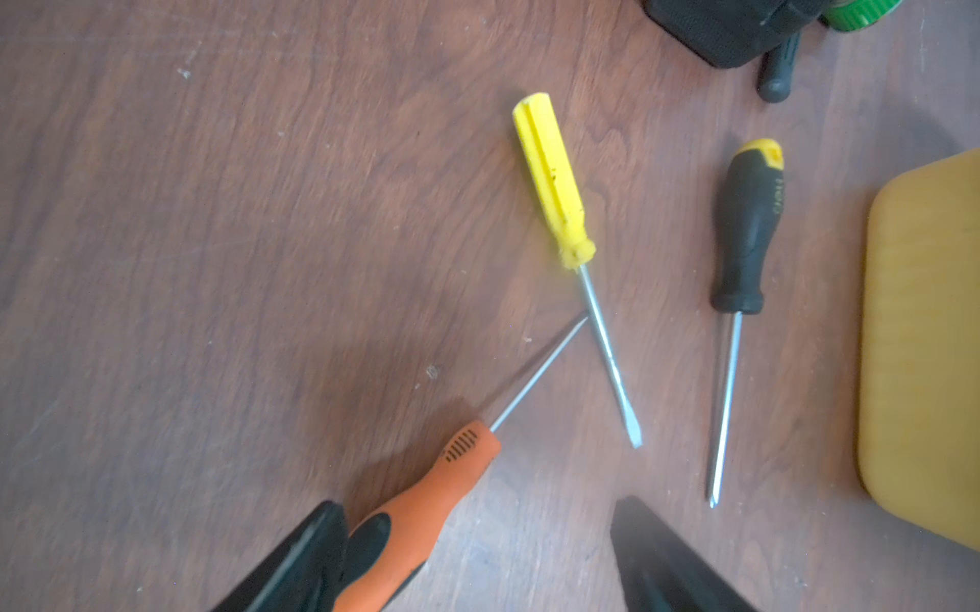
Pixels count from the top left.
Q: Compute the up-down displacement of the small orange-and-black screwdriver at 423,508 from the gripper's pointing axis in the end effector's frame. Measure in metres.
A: Down: 0.026 metres
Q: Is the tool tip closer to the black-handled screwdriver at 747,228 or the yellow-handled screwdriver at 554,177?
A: The yellow-handled screwdriver
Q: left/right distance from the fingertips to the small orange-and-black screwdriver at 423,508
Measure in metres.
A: Left: 0.021 metres
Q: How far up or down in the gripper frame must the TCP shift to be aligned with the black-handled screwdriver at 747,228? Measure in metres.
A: Up: 0.044 metres
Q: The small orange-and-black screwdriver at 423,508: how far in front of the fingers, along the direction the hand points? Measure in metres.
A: 0.018 metres
